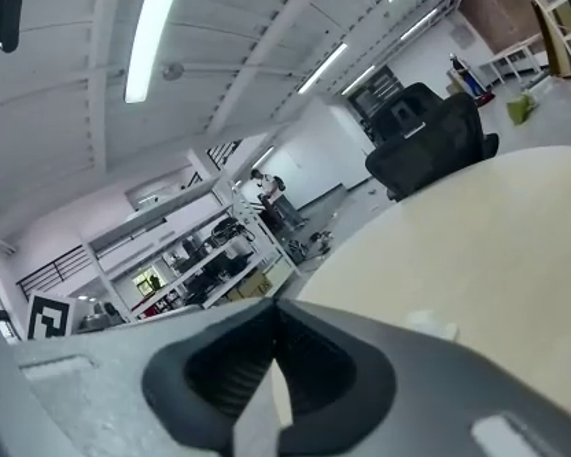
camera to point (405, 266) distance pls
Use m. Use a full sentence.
From the lens, point (405, 266) is about 0.457 m away.

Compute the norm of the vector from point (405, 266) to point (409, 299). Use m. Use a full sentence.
distance from point (405, 266) to point (409, 299) is roughly 0.110 m

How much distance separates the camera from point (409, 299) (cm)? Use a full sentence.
The range from the camera to point (409, 299) is 36.7 cm.

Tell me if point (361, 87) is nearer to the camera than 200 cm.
Nope.

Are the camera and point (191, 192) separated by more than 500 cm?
Nope.

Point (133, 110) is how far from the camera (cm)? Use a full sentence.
From the viewpoint of this photo, point (133, 110) is 157.7 cm away.

